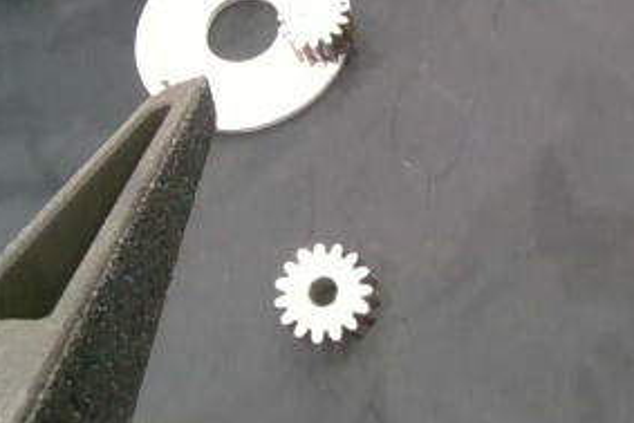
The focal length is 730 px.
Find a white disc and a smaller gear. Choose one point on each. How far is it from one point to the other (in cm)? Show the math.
White disc: pixel (267, 86), depth ≈ 44.4 cm
Smaller gear: pixel (325, 298), depth ≈ 39.9 cm
Offset in the image plane ≈ 12.7 cm
Depth offset = 44.4 - 39.9 = 4.5 cm
Total distance = √(offset in the image plane² + depth offset²) = √(12.7² + 4.5²) = 13.5 cm
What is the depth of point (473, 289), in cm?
39.7
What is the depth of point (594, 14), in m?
0.455
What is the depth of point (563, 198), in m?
0.413
